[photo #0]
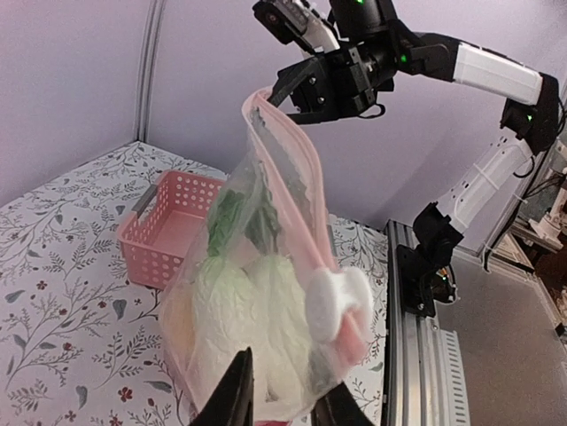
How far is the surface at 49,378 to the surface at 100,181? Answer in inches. ~17.0 inches
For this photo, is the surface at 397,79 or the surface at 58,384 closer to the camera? The surface at 58,384
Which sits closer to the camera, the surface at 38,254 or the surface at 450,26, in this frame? The surface at 38,254
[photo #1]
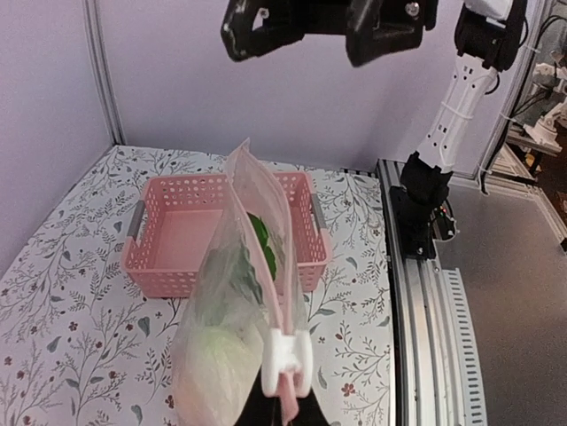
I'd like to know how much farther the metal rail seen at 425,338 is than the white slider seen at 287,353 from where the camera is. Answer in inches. ~12.2 inches
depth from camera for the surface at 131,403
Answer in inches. ~11.9 inches
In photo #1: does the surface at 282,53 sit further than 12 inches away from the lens Yep
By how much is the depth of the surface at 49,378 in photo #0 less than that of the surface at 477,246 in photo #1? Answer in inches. 11.9 inches
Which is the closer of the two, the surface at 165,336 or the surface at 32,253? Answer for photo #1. The surface at 165,336
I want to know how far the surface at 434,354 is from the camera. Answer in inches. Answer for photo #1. ~14.6 inches
